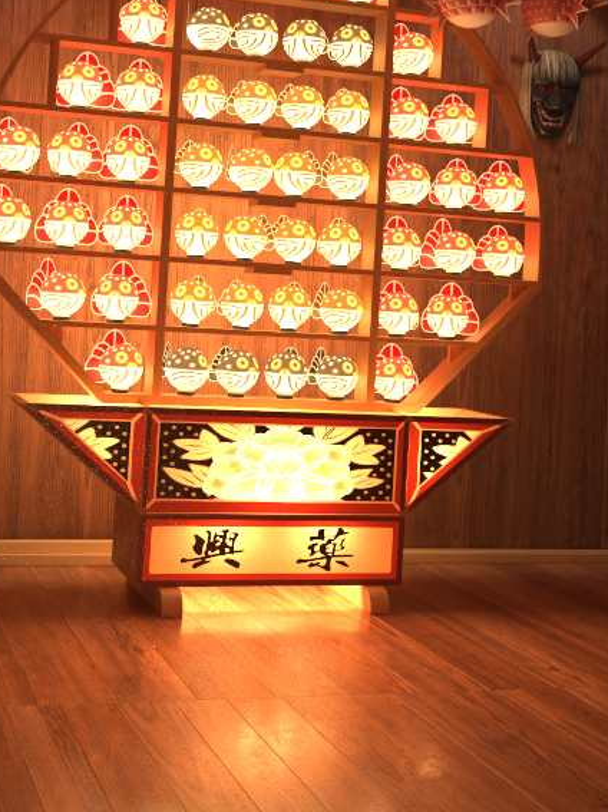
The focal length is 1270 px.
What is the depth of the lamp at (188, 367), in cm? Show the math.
Edges: (186, 346), (186, 395)
Real size ≈ 15.5 cm
Size in pixels = 395 - 346 = 49 px
Distance = focal length × real size / size in pixels = 1270 × 15.5 / 49 = 401.7 cm
